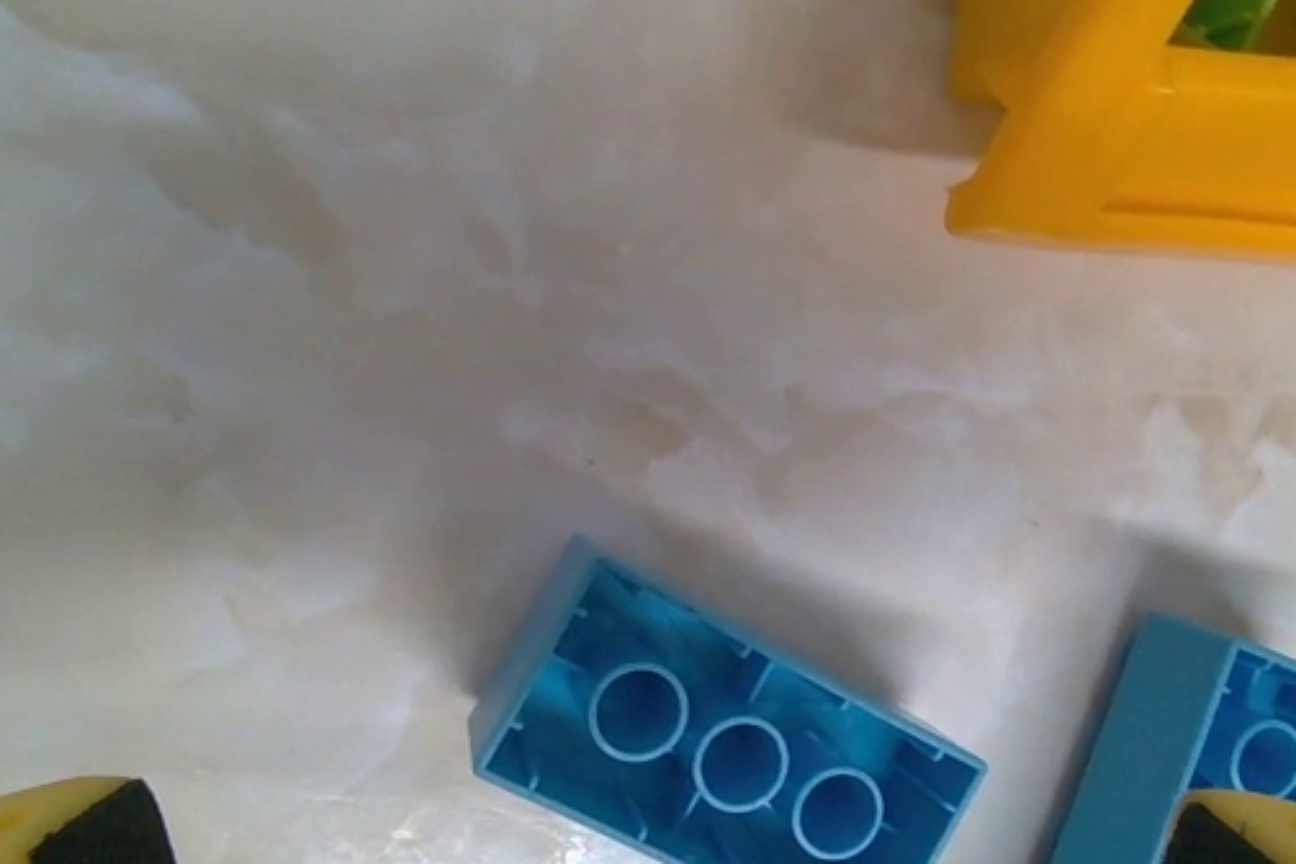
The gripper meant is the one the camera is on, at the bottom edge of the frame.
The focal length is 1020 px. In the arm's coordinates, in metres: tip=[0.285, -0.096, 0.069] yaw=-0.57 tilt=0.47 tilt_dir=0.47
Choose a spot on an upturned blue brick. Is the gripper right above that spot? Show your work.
Upturned blue brick: at (721, 747)
Going straight down, the gripper lands at: (584, 712)
Error right in the image ~ 0.020 m
Error up in the image ~ -0.006 m
Image right, in the arm's axes = (cos(yaw), sin(yaw)) = (cos(-0.57), sin(-0.57)) = (0.842, -0.540)
Image up, in the arm's axes = (-sin(yaw), cos(yaw)) = (0.540, 0.842)
Move = error right * image right + error up * image up = 0.020 * (0.842, -0.540) + (-0.006) * (0.540, 0.842) = (0.014, -0.016) m
Target = tip + move = (0.285, -0.096) + (0.014, -0.016) = (0.299, -0.112) m
Distance to move = sqrt(0.014**2 + (-0.016)**2) = 0.021 m
Lined up (within 0.02 m)? 0.021 >= 0.02, so no
